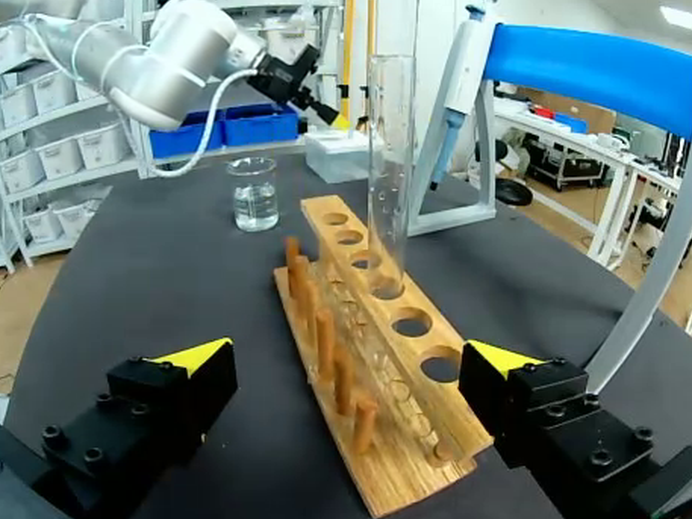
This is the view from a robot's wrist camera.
Please compute the straight-line distance between the spot at (156, 52) and the spot at (503, 14). Report lengths in m. 3.377 m
Checking: how far is the spot at (435, 15) from my camera right now, in m? 2.030 m
How big is the depth gap between the spot at (202, 185) and the spot at (132, 77), in m? 0.264 m
Let me know the depth of the spot at (385, 138). Report lengths in m. 0.125 m
